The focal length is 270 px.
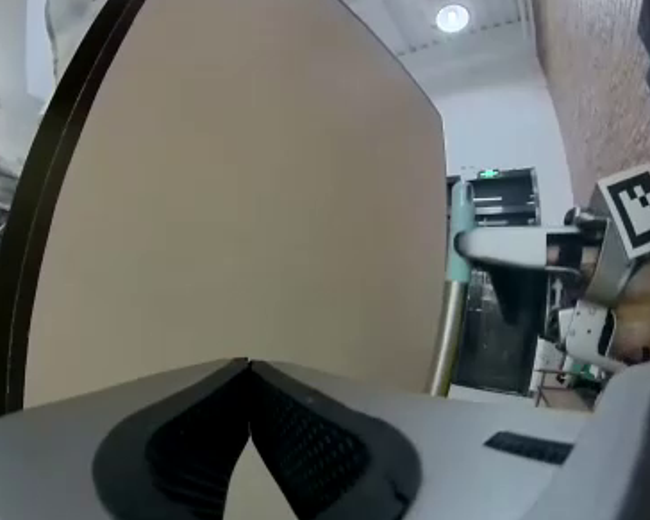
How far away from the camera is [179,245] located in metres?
0.235

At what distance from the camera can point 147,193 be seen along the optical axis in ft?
0.677

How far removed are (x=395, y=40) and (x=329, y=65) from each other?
5.644 metres

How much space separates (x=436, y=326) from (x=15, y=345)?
848 mm

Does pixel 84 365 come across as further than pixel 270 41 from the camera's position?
No

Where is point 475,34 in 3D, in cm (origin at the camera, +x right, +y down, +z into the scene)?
(323.5, -415.8, 410.0)

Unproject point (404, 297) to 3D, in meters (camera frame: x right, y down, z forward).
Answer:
(0.172, 0.082, 0.599)

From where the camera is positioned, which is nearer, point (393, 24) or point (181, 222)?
point (181, 222)

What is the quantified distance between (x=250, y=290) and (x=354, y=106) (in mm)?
376

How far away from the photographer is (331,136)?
40.3cm

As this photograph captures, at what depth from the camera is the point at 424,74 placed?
465.6cm

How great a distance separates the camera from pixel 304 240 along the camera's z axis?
1.199 feet

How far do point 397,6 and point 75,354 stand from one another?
570.6 centimetres

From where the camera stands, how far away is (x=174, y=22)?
0.199 meters

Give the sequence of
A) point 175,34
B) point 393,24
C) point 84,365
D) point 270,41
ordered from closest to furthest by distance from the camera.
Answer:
point 84,365
point 175,34
point 270,41
point 393,24

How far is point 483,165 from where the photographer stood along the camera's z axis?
4.377 metres

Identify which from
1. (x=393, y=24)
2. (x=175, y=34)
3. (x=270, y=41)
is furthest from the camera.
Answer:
(x=393, y=24)

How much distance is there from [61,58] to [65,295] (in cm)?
25.4

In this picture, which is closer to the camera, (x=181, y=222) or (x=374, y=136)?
(x=181, y=222)

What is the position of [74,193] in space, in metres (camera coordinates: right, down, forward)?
(-0.205, -0.051, 0.156)

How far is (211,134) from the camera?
252 mm

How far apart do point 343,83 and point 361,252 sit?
304 millimetres

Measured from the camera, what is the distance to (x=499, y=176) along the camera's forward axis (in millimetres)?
4343
